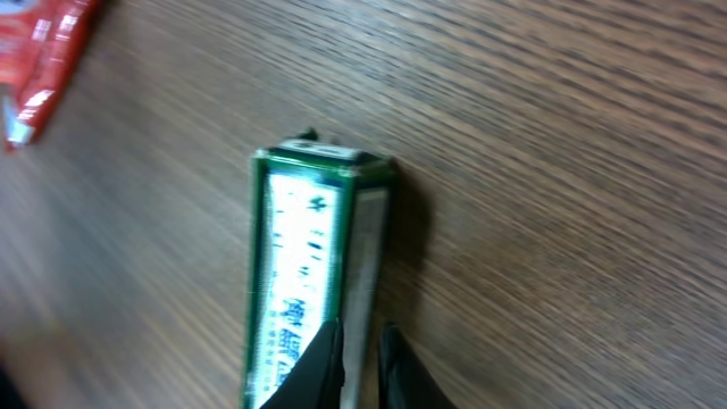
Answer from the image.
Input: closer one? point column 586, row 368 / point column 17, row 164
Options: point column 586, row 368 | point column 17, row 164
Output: point column 586, row 368
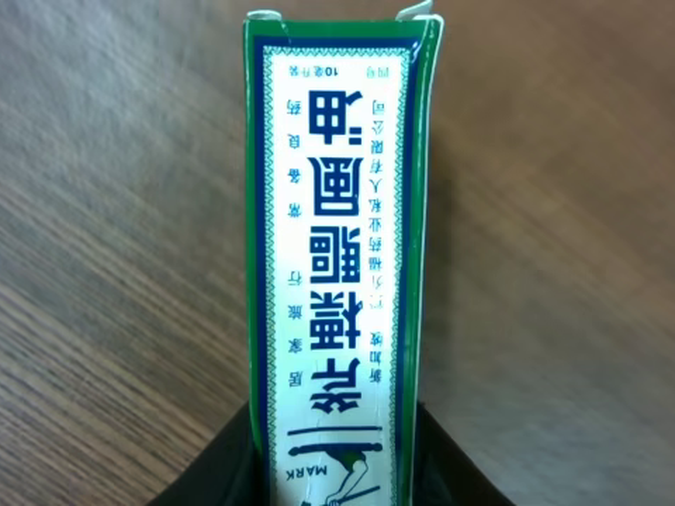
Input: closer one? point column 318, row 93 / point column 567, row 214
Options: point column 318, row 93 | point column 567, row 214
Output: point column 318, row 93
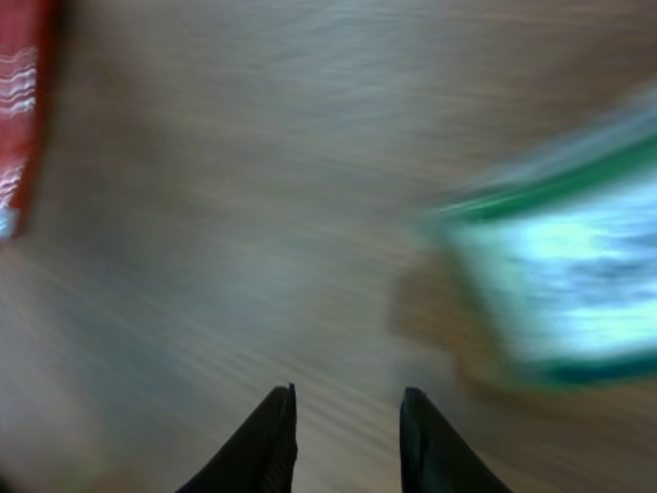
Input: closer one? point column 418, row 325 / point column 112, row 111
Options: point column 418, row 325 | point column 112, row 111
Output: point column 418, row 325
